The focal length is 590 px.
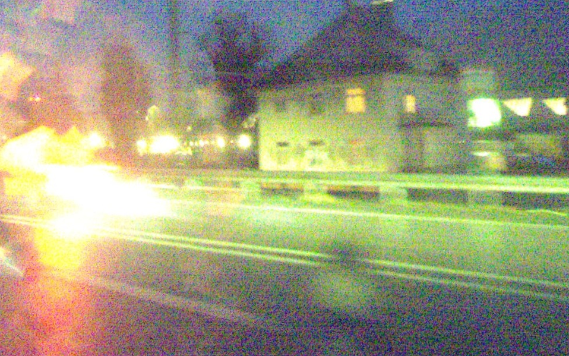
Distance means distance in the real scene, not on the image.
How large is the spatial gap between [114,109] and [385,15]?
3324 cm

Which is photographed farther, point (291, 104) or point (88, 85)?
point (88, 85)

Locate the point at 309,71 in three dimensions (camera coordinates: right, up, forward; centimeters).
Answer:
(192, 802, 4561)

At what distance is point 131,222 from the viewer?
38.2ft

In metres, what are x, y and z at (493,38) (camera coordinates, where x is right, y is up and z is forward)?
(4.23, 2.75, 12.14)

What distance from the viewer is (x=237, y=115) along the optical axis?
69.2 metres

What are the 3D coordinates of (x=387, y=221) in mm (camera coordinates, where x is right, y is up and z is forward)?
(1898, -779, 11197)

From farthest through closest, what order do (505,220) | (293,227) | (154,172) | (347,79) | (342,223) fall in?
(347,79) → (154,172) → (505,220) → (342,223) → (293,227)

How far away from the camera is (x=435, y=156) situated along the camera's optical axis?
4158 cm

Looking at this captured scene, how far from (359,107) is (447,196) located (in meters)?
30.4

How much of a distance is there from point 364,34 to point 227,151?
2842 cm

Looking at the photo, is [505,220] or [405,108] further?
[405,108]

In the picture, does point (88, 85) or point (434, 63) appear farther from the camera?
point (88, 85)

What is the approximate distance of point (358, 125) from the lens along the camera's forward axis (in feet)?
139

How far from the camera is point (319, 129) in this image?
44.6 meters

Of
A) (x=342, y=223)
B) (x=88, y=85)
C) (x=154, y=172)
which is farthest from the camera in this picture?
(x=88, y=85)

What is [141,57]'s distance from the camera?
70.9m

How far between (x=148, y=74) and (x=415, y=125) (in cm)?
4048

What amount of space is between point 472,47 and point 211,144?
2018 inches

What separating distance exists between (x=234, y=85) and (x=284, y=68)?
21787 millimetres

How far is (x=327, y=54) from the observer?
45.7m

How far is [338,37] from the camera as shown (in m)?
46.6

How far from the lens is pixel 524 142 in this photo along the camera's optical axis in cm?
7464
